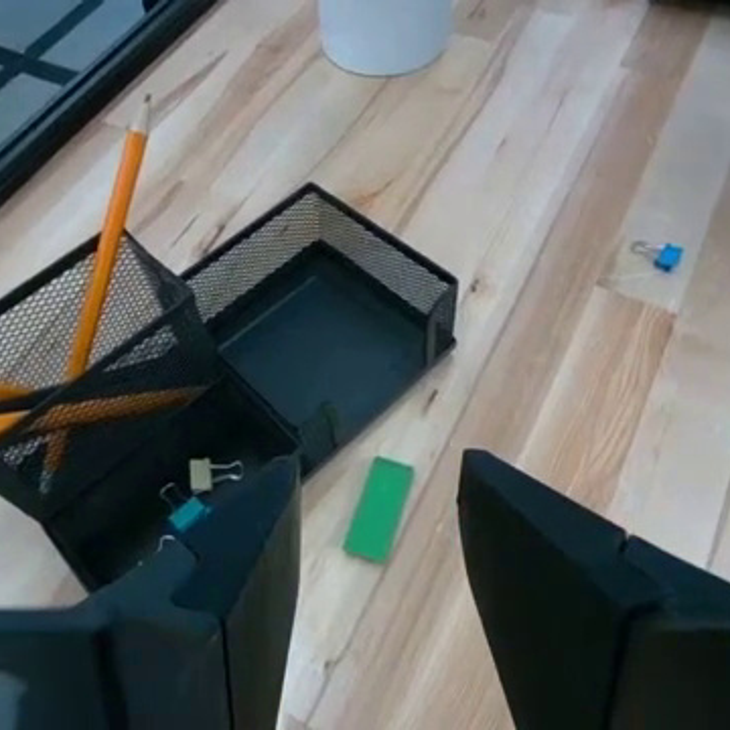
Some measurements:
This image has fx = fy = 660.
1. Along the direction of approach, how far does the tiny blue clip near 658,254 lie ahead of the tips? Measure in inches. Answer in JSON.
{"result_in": 10.5}
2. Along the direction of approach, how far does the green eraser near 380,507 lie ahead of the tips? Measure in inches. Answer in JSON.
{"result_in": 6.4}
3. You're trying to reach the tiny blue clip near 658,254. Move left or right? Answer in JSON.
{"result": "right"}
